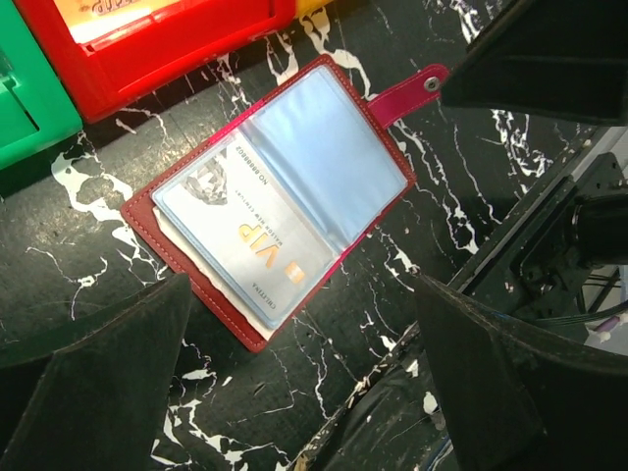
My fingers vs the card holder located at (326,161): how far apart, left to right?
Probably 13 mm right.
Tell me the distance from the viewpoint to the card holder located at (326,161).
228 mm from the camera.
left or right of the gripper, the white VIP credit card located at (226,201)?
That's left.
